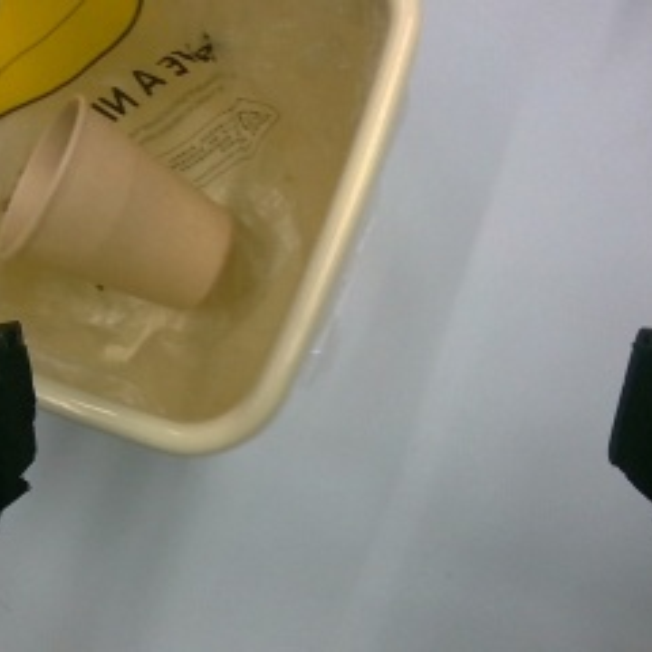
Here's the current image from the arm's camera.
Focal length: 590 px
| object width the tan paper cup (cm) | 5.6 |
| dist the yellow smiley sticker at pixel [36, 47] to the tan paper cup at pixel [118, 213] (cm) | 7.7 |
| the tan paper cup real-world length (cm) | 9.5 |
